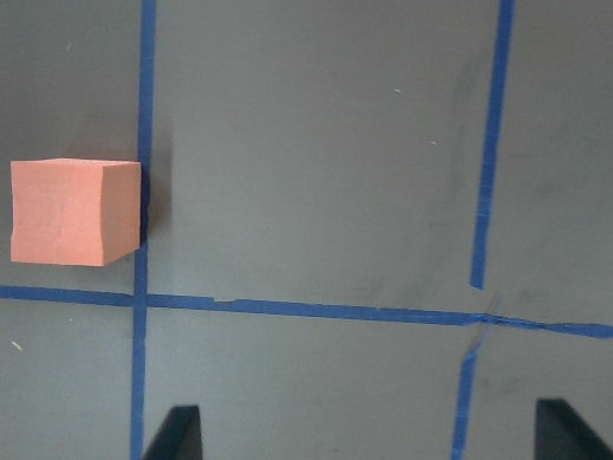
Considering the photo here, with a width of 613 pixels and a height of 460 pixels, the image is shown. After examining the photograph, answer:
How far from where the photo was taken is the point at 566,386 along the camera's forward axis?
1.314 ft

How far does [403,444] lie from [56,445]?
266mm

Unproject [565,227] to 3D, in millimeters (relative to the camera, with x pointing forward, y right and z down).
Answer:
(382, 183, -2)

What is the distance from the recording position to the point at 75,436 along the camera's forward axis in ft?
1.403

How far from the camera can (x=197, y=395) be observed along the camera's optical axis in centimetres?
41.7

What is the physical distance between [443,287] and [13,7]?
1.180 ft

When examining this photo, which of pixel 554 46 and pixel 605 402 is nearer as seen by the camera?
pixel 554 46

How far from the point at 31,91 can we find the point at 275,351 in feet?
0.835

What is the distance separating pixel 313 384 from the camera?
0.411 meters

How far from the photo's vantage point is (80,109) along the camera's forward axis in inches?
15.30

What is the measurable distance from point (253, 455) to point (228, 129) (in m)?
0.245

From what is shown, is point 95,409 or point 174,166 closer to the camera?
point 174,166

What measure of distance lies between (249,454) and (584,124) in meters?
0.341

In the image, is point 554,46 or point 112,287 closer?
point 554,46

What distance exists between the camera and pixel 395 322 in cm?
40.0

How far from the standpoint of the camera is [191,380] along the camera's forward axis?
0.415 meters

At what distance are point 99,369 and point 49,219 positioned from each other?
0.445 ft

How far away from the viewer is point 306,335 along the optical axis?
1.329 ft

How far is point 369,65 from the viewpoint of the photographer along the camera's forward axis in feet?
1.220

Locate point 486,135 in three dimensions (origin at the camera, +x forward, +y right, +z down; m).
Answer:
(0.375, 0.124, -0.066)

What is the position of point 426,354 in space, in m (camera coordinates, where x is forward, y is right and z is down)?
(0.402, 0.088, 0.091)
